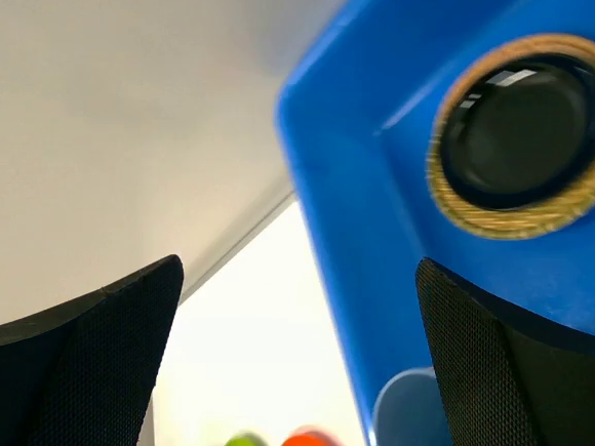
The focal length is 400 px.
Of the two, the black plate at pixel [525, 123] and the spot at [509, 339], the farther is the black plate at pixel [525, 123].
Between the spot at [225, 155] and the tan woven-look plate at pixel [525, 220], the one that comes first in depth is the tan woven-look plate at pixel [525, 220].
The spot at [252, 13] sits 40.1 centimeters from the camera.
Straight-line distance, the tan woven-look plate at pixel [525, 220] to the black plate at pixel [525, 123]: 9.0 centimeters.
Of the spot at [168, 158] and the spot at [477, 353], the one with the larger depth is the spot at [168, 158].
Between the spot at [275, 302] and the spot at [153, 44], the greater distance from the camera belongs to the spot at [275, 302].
Measured point to point, the spot at [275, 302] and the spot at [168, 158] are 27.4 centimeters apart.
The real-world distance between the spot at [252, 13] and the spot at [477, 353] is approximately 40.2 centimeters.
